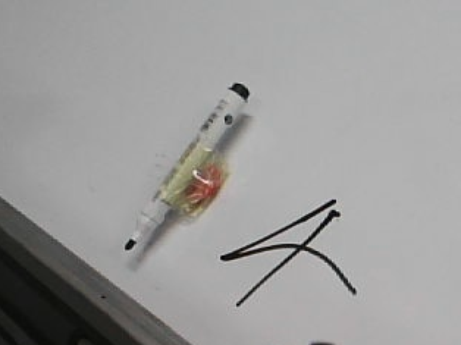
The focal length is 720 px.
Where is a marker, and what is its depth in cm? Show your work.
Position in the image: (194, 181)
Edges: (177, 162), (217, 190)
Size in the image = sqrt((217 - 177)^2 + (190 - 162)^2) = 49 px
True size ≈ 3.1 cm
Distance from the camera = focal length * true size / size in the image = 720 * 3.1 / 49 = 45.6 cm
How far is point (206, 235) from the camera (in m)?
0.463
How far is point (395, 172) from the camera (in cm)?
42.3
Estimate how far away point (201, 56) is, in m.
0.540
